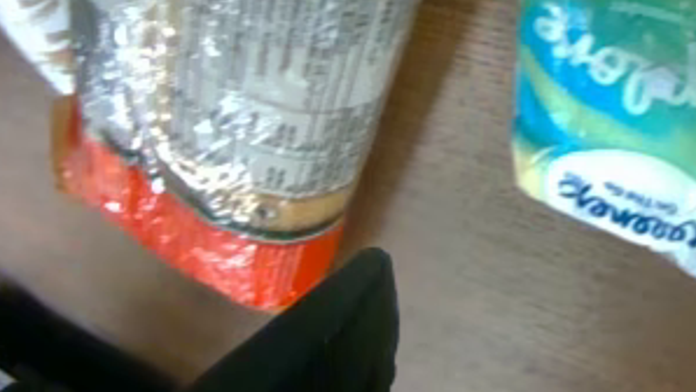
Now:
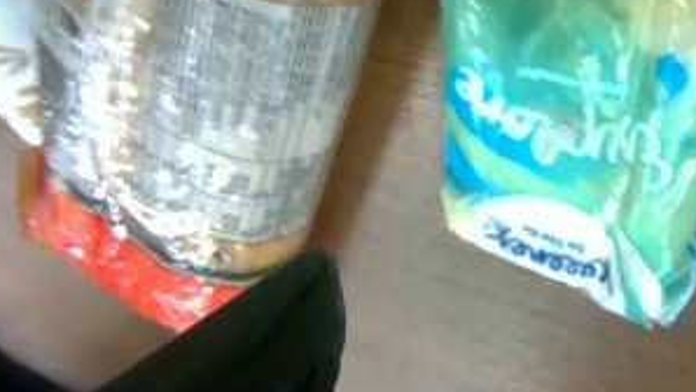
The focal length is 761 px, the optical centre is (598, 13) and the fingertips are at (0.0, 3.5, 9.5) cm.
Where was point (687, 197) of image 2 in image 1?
out of view
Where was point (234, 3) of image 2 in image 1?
out of view
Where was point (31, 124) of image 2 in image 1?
[63, 72]
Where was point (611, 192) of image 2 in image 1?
out of view
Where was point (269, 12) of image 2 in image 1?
out of view
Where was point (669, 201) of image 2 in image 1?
out of view
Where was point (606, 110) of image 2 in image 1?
out of view
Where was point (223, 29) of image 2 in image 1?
out of view
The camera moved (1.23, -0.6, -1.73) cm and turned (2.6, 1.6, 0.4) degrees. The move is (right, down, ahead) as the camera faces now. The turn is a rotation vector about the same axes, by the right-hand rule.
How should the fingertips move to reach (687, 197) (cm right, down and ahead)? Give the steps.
Same point in image 1: out of view, so can't triangulate
Depth ≈ 12.9 cm
Right of the camera = (x − centre x) × depth / focal length = (687 − 598) × 12.9 / 761 = 1.5 cm
Down from the camera = (y − centre y) × depth / focal length = (197 − 13) × 12.9 / 761 = 3.1 cm
From the fingertips = (right, down, depth) − fingertips = (1.5, 3.1, 12.9) − (0.0, 3.5, 9.5) = (1.5, -0.4, 3.4) cm
Is that point where the fingertips would close? no
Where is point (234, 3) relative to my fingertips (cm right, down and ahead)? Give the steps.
Same point in image 1: out of view, so can't triangulate
Depth ≈ 14.4 cm
Right of the camera = (x − centre x) × depth / focal length = (234 − 598) × 14.4 / 761 = -6.9 cm
Down from the camera = (y − centre y) × depth / focal length = (3 − 13) × 14.4 / 761 = -0.2 cm
From the fingertips = (right, down, depth) − fingertips = (-6.9, -0.2, 14.4) − (0.0, 3.5, 9.5) = (-6.9, -3.7, 4.9) cm
Is that point where the fingertips would close? no
